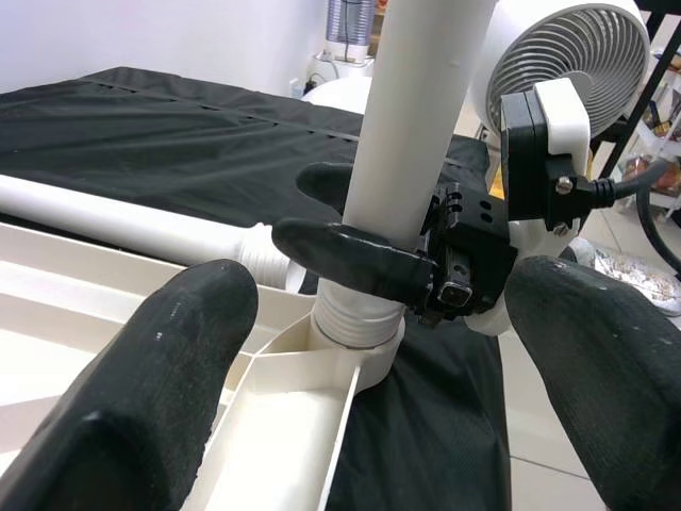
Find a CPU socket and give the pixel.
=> CPU socket not found
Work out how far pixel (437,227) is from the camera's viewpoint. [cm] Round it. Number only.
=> 22
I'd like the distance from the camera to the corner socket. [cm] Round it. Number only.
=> 25
